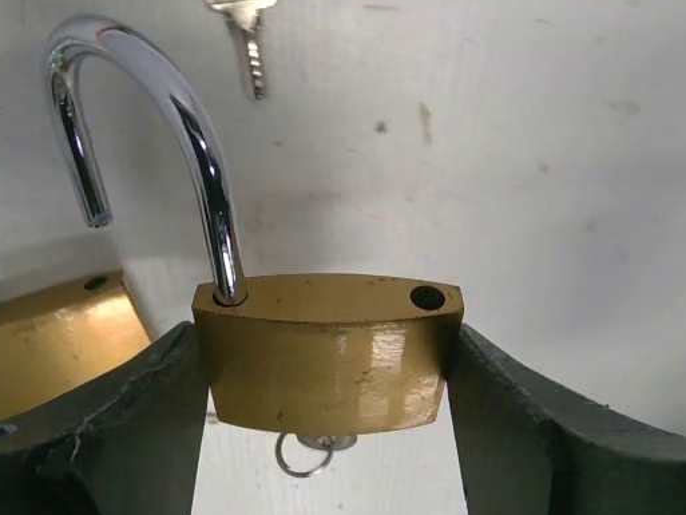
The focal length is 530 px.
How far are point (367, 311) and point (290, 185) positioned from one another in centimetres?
6.4

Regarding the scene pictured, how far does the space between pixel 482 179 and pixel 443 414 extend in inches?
4.73

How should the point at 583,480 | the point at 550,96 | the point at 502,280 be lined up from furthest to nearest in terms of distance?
the point at 502,280 → the point at 550,96 → the point at 583,480

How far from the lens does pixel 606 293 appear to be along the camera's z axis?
0.837 ft

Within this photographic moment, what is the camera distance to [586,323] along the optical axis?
261 millimetres

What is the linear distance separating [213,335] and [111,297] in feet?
0.15

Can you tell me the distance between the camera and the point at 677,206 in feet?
0.80

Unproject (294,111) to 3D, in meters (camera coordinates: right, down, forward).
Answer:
(-0.015, -0.046, 0.166)

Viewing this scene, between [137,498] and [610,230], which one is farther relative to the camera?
[610,230]

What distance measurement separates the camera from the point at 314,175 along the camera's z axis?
6.99 inches

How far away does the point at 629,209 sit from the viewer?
0.768ft

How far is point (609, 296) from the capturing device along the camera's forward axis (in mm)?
257

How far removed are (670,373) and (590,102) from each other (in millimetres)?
193

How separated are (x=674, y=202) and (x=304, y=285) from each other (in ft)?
0.64

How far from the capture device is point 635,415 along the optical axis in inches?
12.45

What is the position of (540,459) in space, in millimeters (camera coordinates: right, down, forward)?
(29, 30, 78)

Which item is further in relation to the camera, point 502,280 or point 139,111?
point 502,280

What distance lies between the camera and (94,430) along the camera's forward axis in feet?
0.24

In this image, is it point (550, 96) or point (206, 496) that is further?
point (206, 496)

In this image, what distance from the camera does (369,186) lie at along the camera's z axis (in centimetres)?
18.6

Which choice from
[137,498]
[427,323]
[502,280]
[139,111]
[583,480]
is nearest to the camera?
[583,480]

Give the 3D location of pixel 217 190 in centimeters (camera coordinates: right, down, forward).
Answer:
(-2.8, -1.5, 11.6)

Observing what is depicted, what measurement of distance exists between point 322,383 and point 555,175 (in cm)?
13.4
